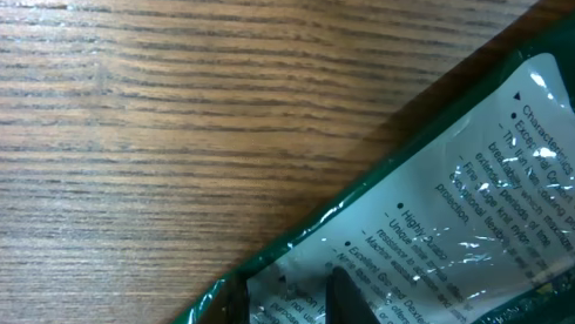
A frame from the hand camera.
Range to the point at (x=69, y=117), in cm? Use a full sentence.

From where the picture was taken, the point at (x=69, y=117) is about 8.2 cm away.

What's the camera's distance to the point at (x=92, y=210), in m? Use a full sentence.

From the viewpoint of this photo, the point at (x=92, y=210) is 0.091 m away.

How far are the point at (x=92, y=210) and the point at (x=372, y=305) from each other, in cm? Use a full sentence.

The estimated distance from the point at (x=372, y=305) to the point at (x=92, y=210) is 7.3 cm.

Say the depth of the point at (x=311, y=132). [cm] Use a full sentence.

Looking through the camera, the point at (x=311, y=132) is about 8.9 cm away.

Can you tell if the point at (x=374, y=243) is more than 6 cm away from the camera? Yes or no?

yes

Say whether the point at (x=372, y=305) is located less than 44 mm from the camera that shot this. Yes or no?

no

